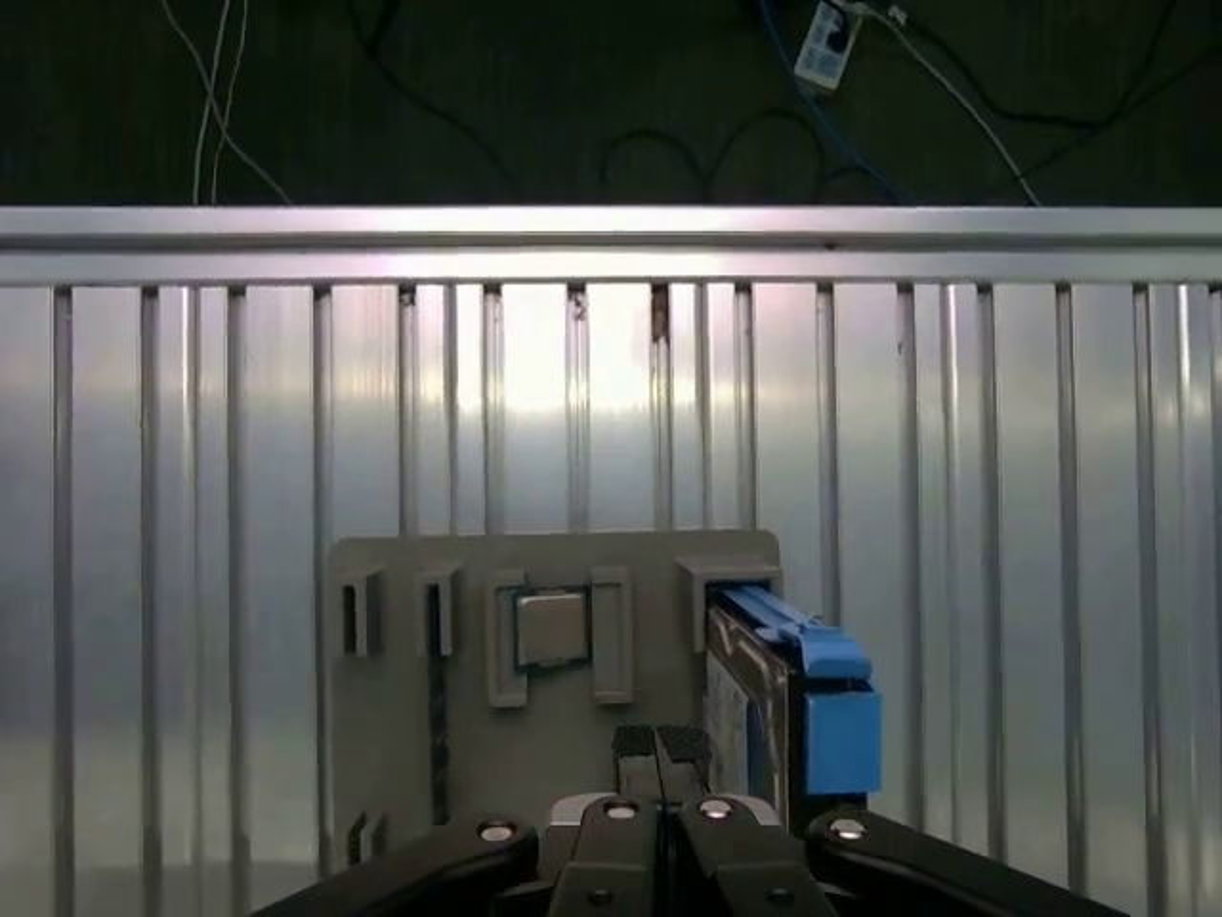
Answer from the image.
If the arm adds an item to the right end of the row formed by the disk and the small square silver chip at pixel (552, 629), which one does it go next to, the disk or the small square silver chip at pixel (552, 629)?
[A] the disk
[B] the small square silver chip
[A]
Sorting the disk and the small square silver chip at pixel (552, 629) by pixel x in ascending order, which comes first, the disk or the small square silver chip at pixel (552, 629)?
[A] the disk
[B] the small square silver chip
[B]
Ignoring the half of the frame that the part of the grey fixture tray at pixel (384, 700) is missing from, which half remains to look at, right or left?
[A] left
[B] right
[A]
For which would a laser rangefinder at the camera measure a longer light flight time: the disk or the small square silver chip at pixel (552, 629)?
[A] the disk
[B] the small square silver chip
[B]
